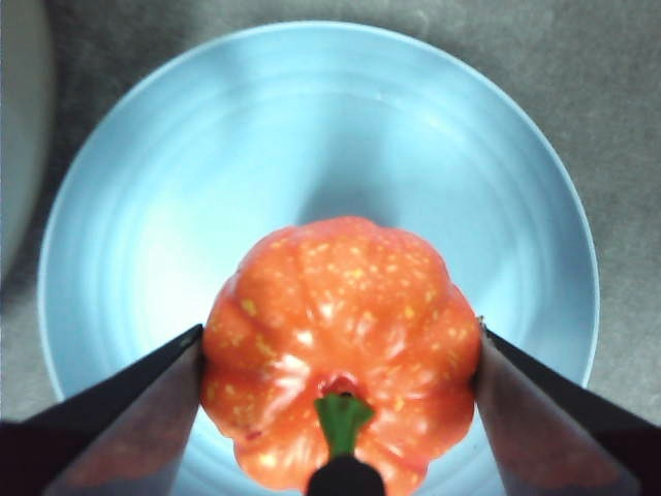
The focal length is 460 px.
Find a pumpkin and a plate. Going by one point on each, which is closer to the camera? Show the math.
Pumpkin: at (340, 341), depth ≈ 10.3 cm
Plate: at (310, 124), depth ≈ 18.7 cm
Depths: 10.3 < 18.7
Closer: pumpkin
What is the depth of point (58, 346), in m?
0.176
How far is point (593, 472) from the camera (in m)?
0.079
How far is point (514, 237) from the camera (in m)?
0.184
